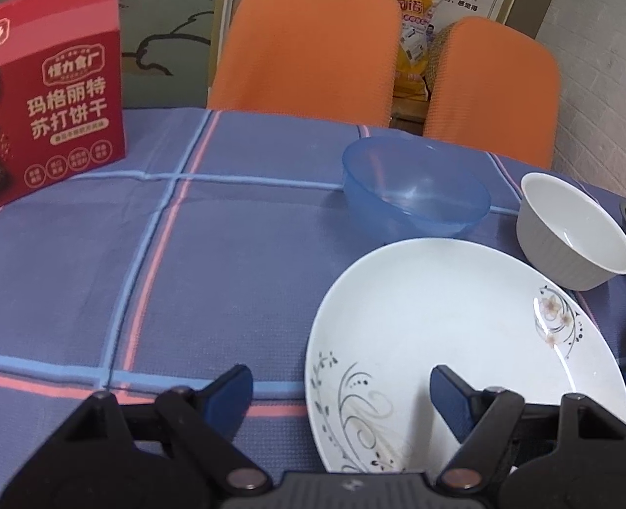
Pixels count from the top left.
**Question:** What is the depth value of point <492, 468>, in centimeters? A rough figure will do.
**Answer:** The depth is 6 centimeters.

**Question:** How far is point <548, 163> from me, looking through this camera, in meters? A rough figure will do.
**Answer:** That's 0.81 meters.

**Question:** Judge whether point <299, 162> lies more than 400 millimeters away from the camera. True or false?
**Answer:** False

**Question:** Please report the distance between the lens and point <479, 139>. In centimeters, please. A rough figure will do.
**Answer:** About 78 centimeters.

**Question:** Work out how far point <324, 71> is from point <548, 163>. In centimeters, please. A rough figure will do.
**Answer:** Around 63 centimeters.

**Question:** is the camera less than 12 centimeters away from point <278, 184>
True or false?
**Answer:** False

